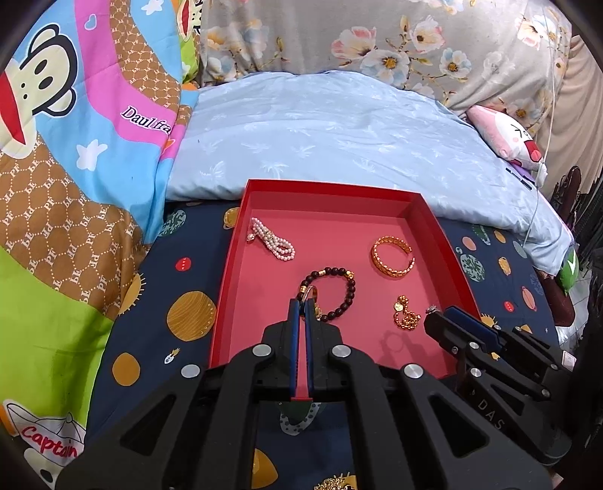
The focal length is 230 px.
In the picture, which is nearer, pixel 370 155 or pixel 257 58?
pixel 370 155

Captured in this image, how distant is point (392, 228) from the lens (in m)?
0.31

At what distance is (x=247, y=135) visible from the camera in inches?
15.07

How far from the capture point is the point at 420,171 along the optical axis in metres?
0.38

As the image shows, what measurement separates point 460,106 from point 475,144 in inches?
12.71

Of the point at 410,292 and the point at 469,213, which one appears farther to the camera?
the point at 469,213

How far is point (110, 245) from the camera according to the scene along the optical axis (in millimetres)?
208

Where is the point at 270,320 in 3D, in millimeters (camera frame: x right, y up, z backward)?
(-30, -72, -211)

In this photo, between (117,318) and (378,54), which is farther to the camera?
(378,54)

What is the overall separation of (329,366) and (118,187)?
0.32 meters

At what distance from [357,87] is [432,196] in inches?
27.97

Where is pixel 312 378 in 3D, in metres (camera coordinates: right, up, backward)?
(0.004, -0.045, -0.069)

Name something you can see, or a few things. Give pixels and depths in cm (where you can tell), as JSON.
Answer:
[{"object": "red tray", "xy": [426, 218], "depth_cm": 28.0}, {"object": "pearl bracelet", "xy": [272, 238]}, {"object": "dark bead bracelet", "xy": [349, 290]}, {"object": "gold bangle", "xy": [393, 257]}, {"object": "gold chain", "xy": [405, 315]}, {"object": "pale blue pillow", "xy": [339, 132], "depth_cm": 44.1}]

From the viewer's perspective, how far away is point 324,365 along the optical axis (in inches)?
2.95

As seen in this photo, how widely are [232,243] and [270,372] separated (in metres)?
0.15

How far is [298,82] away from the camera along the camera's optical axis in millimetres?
734

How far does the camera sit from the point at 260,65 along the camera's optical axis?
767 mm

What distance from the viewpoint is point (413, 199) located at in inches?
11.96
